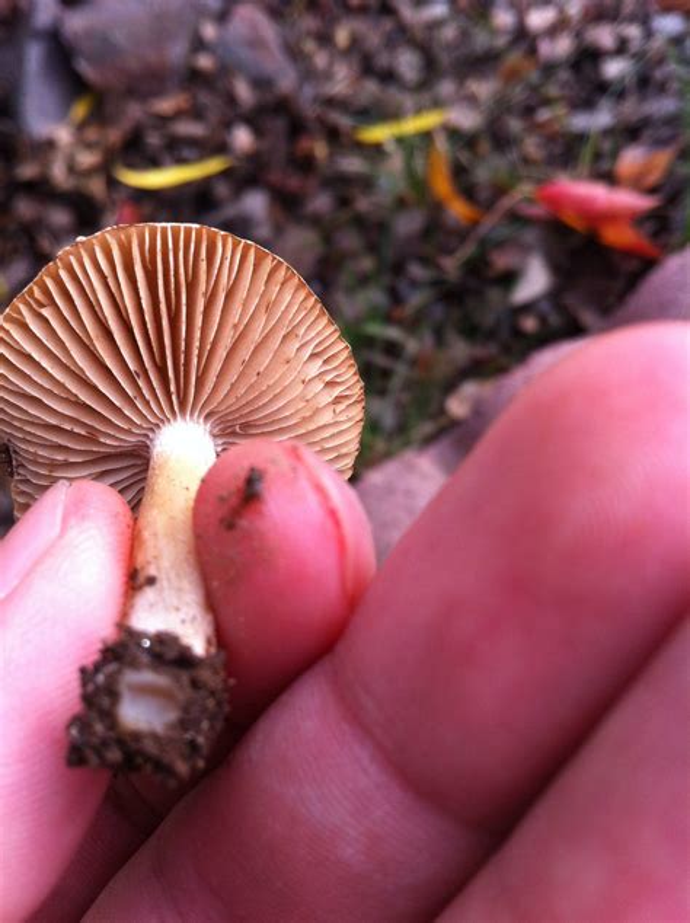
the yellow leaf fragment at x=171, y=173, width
0.3 inches.
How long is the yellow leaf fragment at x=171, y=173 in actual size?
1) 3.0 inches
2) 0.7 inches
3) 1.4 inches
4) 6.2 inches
3)
